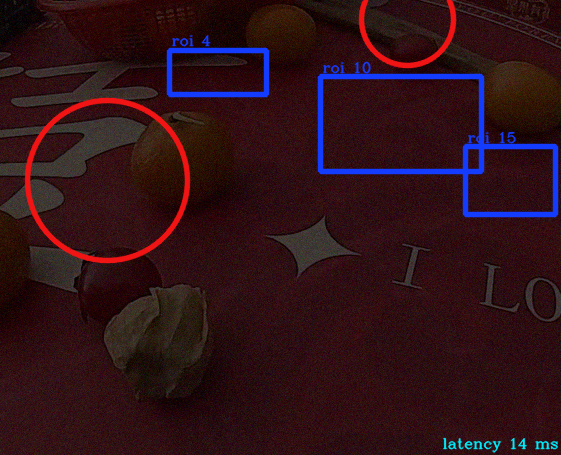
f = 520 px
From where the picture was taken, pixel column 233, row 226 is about 6.8 inches away.
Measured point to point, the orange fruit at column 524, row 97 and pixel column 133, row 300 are 6.8 inches apart.
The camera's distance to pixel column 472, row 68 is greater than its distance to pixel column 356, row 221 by 3.1 inches.
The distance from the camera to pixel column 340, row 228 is 6.7 inches.
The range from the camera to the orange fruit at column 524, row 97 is 7.8 inches.
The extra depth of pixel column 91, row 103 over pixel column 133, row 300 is 5.3 inches.
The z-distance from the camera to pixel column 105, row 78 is 10.9 inches.
